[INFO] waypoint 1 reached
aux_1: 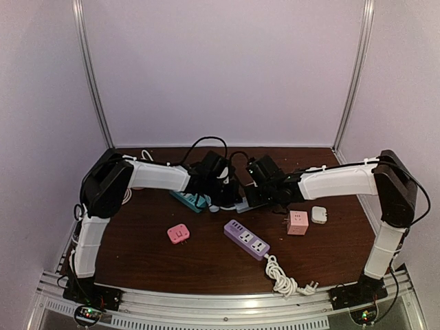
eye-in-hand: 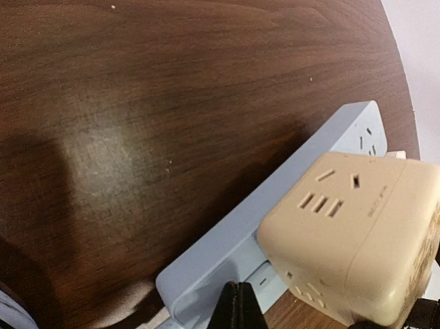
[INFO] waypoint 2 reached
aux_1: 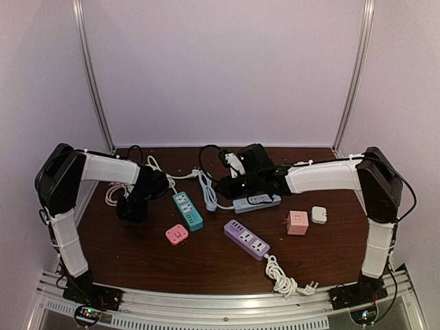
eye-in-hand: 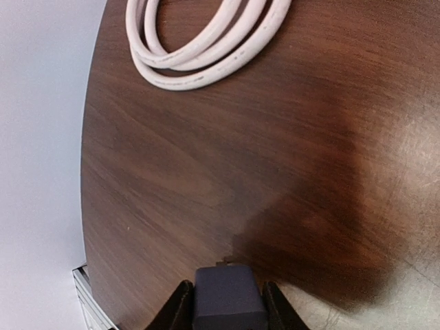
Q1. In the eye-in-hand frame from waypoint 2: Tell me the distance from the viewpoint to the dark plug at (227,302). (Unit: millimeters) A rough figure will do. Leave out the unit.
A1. 77

